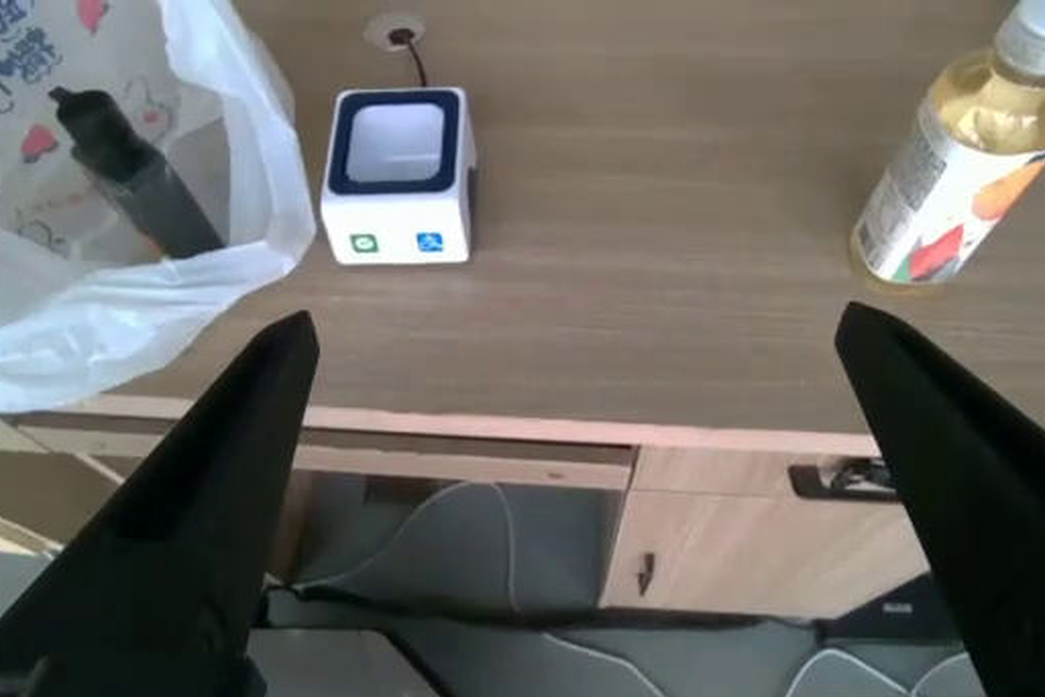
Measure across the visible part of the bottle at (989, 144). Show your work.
Real size ~ 7.4 cm
Endpoints: (927, 94), (1033, 180)
Size in the image = sqrt((1033 - 927)**2 + (180 - 94)**2) = 136 px
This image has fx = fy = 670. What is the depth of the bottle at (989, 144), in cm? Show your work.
Depth = focal length * real size / size in the image = 670 * 7.4 / 136 = 36.5 cm
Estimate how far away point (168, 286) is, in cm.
37.3
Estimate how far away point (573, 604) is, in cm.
101.9
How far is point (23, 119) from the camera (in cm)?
47.4
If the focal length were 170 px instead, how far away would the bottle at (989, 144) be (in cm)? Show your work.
Depth = focal length * real size / size in the image = 170 * 7.4 / 136 = 9.2 cm
